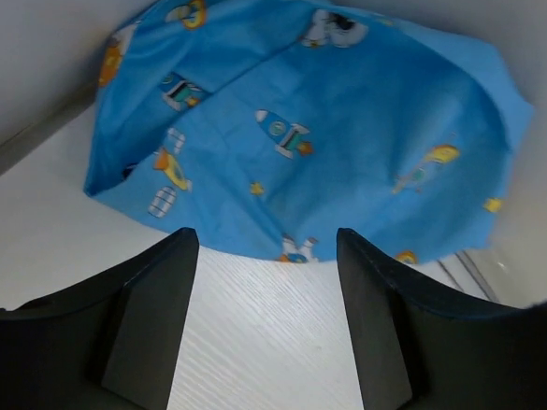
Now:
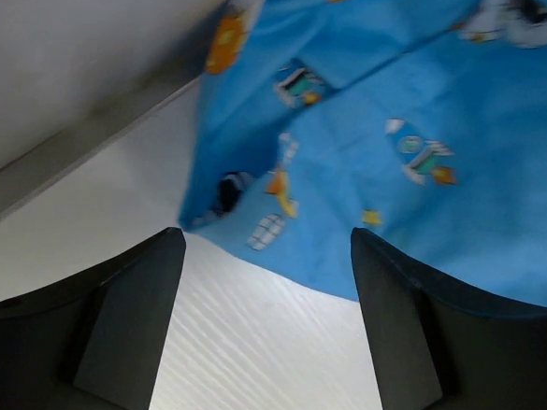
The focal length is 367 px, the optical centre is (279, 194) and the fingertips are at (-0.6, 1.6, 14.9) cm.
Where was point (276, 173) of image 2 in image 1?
[161, 154]
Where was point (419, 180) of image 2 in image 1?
[288, 155]
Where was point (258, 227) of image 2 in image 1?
[156, 198]
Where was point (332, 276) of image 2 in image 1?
[232, 238]
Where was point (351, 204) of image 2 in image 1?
[238, 180]
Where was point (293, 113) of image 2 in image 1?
[179, 114]
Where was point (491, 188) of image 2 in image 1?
[336, 151]
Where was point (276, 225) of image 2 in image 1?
[170, 196]
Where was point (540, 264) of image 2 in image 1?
[376, 200]
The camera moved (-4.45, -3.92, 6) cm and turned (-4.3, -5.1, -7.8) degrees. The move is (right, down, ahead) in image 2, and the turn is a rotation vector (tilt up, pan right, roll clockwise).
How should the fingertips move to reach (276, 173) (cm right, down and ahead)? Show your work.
In image 1: (161, 154)
Lens distortion: small
Without the rotation = (161, 154) rotated by (4.3, 5.1, 7.8) degrees = (203, 114)
Disparity in x = 203 − 276 = -73 px
Pixels from centre = 203 − 279 = -76 px
Depth = (focal length × move right − pixels from centre × move ahead) / disparity = (367 × (-4.45) − (-76) × 6) / (-73) = (-1633.15 − (-456)) / (-73) = -1177.15 / (-73) = 16.1 cm
Right of the camera = (x − centre x) × depth / focal length = (276 − 279) × 16.1 / 367 = -0.1 cm
Down from the camera = (y − centre y) × depth / focal length = (173 − 194) × 16.1 / 367 = -0.9 cm
Offset = (right, down, depth) − fingertips = (-0.1, -0.9, 16.1) − (-0.6, 1.6, 14.9) = (0.5, -2.5, 1.2) cm
Would closing now pinch that exact spot? no
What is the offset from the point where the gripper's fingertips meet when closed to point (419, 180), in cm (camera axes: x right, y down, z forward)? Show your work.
In image 1: (288, 155)
Lens distortion: small
Without the rotation = (288, 155) rotated by (4.3, 5.1, 7.8) degrees = (328, 130)
Disparity in x = 328 − 419 = -91 px
Pixels from centre = 328 − 279 = 49 px
Depth = (focal length × move right − pixels from centre × move ahead) / disparity = (367 × (-4.45) − 49 × 6) / (-91) = (-1633.15 − 294) / (-91) = -1927.15 / (-91) = 21.2 cm
Right of the camera = (x − centre x) × depth / focal length = (419 − 279) × 21.2 / 367 = 8.1 cm
Down from the camera = (y − centre y) × depth / focal length = (180 − 194) × 21.2 / 367 = -0.8 cm
Offset = (right, down, depth) − fingertips = (8.1, -0.8, 21.2) − (-0.6, 1.6, 14.9) = (8.7, -2.4, 6.3) cm
Would closing now pinch that exact spot? no
